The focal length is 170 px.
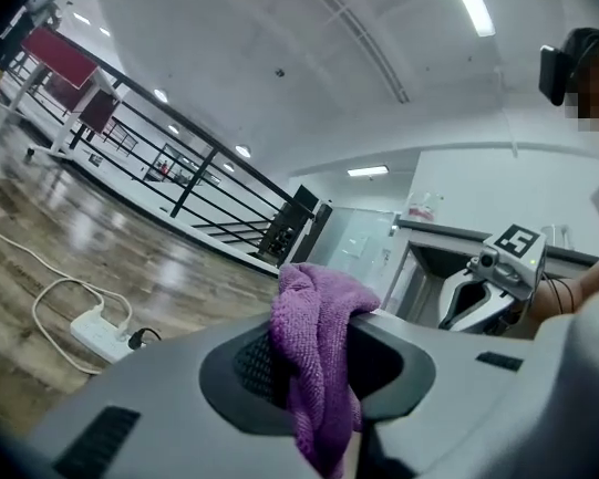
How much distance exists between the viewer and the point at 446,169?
3.940 ft

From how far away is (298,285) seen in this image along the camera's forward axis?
10.4 centimetres

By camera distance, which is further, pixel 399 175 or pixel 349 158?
pixel 399 175

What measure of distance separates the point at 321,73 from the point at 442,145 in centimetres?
259.5

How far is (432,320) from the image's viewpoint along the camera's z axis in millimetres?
900

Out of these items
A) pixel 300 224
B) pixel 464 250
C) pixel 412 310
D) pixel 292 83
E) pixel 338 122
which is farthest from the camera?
pixel 338 122

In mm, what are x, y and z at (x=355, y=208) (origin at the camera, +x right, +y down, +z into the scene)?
(1610, -885, 4570)

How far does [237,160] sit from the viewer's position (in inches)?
66.09

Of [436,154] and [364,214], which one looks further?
[364,214]

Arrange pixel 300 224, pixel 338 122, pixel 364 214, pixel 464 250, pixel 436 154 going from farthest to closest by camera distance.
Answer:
1. pixel 364 214
2. pixel 338 122
3. pixel 300 224
4. pixel 436 154
5. pixel 464 250

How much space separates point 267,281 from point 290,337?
1.77 metres

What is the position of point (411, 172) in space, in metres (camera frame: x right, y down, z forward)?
(2.347, -1.416, 2.932)

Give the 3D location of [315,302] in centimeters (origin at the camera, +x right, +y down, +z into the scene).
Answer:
(0.9, 3.7, 9.6)

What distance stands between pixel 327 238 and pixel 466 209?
3.98m

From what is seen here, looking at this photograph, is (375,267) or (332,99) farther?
(332,99)

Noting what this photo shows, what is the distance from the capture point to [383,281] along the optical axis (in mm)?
590

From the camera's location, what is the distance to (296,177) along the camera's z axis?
4.62 m

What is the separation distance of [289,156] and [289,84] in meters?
1.91

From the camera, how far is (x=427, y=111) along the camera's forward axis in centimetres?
155.9

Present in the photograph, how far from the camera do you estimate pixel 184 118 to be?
1.27 m

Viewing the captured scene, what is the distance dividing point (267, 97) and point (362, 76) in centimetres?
238.1

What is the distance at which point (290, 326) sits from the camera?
84mm

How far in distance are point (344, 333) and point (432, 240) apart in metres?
0.62
